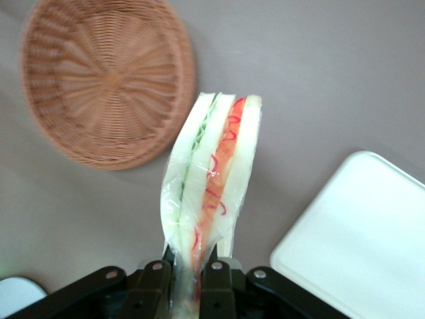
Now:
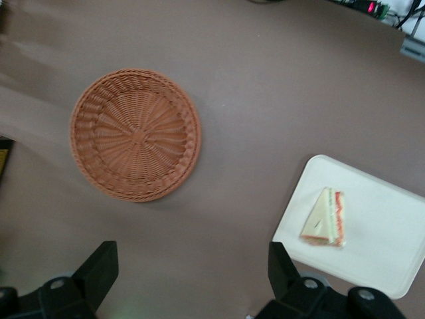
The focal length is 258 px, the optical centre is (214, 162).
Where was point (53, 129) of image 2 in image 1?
[10, 53]
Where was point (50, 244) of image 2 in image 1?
[3, 198]
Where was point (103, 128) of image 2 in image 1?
[70, 61]
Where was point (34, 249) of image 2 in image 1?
out of view
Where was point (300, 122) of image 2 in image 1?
[351, 95]
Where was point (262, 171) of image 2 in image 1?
[277, 159]
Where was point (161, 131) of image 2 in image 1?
[143, 77]
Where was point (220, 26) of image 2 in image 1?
out of view
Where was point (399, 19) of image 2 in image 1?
out of view
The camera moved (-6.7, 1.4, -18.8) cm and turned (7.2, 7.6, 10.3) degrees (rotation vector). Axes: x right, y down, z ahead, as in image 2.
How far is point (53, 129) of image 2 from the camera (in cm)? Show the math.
Same point in image 1: (10, 53)
Lens distortion: small
With the camera's turn undone = (10, 53) rotated by (-7.2, -7.6, -10.3) degrees = (-58, 122)
Parallax in x = -58 − 53 = -111 px
Pixels from centre = -58 − 214 = -272 px
Depth = (focal length × move right − pixels from centre × move ahead) / parallax = (258 × (-6.7) − (-272) × (-18.8)) / (-111) = (-1728.6 − 5113.6) / (-111) = -6842.2 / (-111) = 61.6 cm
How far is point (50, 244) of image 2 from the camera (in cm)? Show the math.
Same point in image 1: (3, 198)
Lens distortion: small
With the camera's turn undone = (3, 198) rotated by (-7.2, -7.6, -10.3) degrees = (-56, 287)
Parallax in x = -56 − 50 = -106 px
Pixels from centre = -56 − 214 = -270 px
Depth = (focal length × move right − pixels from centre × move ahead) / parallax = (258 × (-6.7) − (-270) × (-18.8)) / (-106) = (-1728.6 − 5076) / (-106) = -6804.6 / (-106) = 64.2 cm
